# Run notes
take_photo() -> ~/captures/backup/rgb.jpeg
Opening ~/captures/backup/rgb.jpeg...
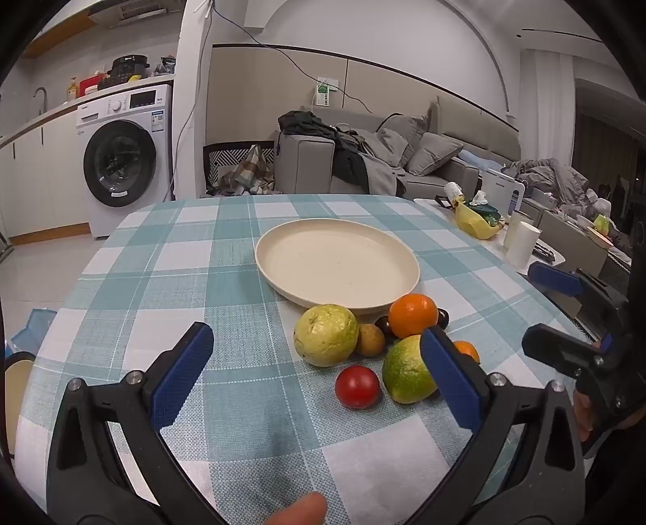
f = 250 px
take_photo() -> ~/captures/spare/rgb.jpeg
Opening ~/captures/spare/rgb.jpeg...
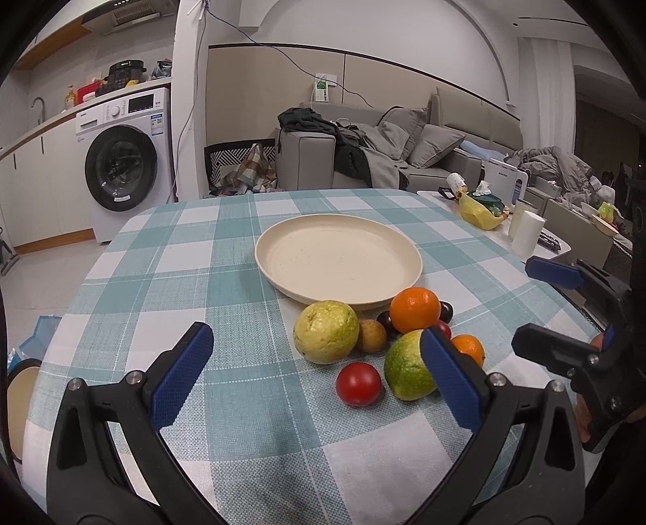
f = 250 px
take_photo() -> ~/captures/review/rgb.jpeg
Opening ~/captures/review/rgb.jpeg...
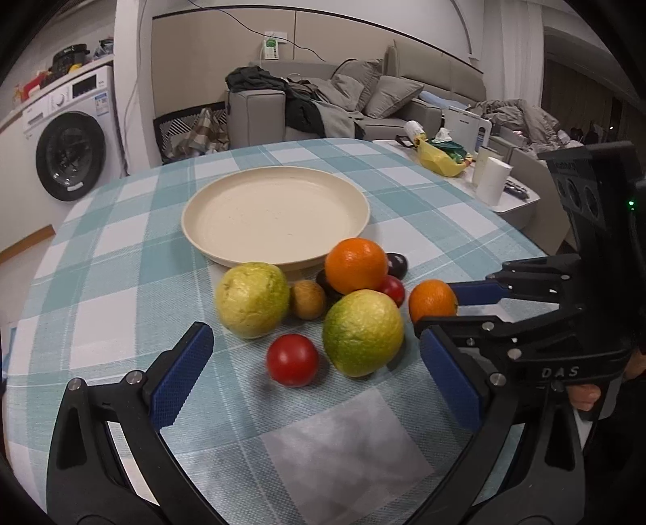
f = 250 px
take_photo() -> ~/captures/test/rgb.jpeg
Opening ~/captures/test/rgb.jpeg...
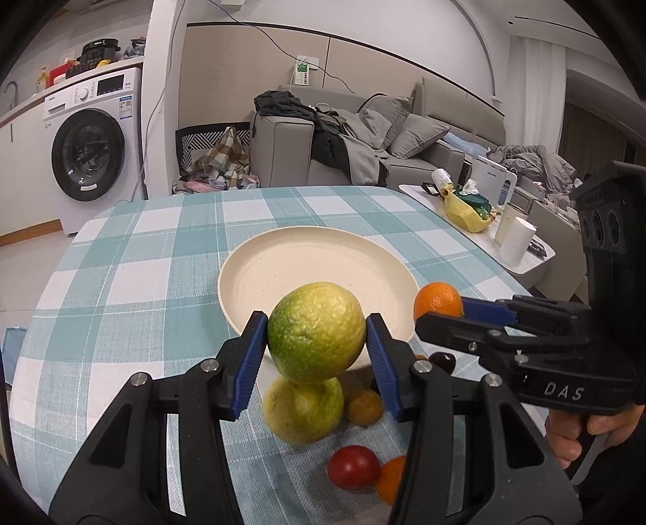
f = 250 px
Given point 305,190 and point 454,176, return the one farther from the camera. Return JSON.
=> {"value": "point 454,176"}
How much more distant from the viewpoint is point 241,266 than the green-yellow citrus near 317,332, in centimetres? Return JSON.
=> {"value_cm": 15.2}
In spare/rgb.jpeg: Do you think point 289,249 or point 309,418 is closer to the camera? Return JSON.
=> {"value": "point 309,418"}
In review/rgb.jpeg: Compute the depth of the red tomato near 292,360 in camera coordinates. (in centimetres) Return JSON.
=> {"value_cm": 12.4}
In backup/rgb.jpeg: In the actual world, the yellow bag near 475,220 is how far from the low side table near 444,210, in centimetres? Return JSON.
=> {"value_cm": 24.1}
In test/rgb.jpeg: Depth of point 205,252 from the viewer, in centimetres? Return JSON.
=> {"value_cm": 28.5}
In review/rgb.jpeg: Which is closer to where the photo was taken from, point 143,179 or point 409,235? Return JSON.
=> {"value": "point 409,235"}
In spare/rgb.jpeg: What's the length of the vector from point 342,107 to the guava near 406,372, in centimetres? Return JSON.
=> {"value_cm": 184.5}
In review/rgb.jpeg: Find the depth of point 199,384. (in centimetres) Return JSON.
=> {"value_cm": 12.9}
